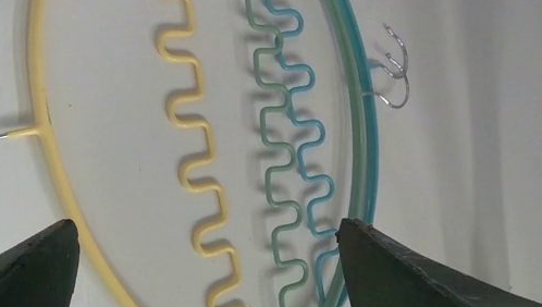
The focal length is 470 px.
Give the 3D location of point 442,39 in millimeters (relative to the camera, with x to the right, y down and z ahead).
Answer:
(196, -132, 578)

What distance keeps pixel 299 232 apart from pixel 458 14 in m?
0.377

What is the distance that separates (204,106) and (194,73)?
0.082ft

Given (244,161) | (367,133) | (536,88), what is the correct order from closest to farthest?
(244,161) → (367,133) → (536,88)

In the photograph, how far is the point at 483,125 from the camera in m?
0.621

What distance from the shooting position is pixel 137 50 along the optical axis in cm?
31.5

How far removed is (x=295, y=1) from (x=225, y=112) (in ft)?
0.430

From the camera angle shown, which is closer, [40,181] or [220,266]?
[40,181]

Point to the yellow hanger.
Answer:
(37,51)

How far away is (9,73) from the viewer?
257mm

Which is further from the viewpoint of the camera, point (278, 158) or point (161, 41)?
point (278, 158)

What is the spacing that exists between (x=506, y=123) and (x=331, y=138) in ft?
1.133

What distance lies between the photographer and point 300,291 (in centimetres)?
38.9

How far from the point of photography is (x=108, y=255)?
0.285 meters

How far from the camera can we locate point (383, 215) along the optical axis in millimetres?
472

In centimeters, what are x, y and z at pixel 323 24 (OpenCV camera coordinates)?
(4.6, -11.8, 44.2)

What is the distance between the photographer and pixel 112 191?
0.292 m

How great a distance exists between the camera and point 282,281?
378mm
